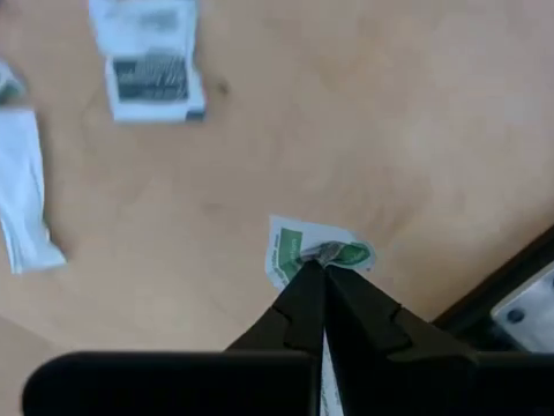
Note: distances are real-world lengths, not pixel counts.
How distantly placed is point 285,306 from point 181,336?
0.627 ft

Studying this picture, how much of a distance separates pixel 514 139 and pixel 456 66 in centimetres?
5.2

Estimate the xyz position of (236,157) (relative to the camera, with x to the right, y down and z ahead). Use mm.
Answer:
(-21, -26, 197)

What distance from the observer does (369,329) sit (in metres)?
0.07

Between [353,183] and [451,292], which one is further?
[451,292]

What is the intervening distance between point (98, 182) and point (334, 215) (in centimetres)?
12.9

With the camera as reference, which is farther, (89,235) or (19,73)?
(89,235)

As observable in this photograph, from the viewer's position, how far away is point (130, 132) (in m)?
0.19

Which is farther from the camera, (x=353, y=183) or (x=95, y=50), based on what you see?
(x=353, y=183)

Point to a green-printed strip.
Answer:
(317, 247)

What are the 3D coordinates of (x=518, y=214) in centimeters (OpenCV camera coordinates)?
(14.0, 0.4, 21.3)

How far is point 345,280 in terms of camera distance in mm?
89

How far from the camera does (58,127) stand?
0.19 meters

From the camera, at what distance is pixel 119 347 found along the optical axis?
0.24 m

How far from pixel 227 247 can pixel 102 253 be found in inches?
2.87

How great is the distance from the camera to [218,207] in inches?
8.17

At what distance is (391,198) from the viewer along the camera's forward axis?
208 mm

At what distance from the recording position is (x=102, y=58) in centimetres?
17.6
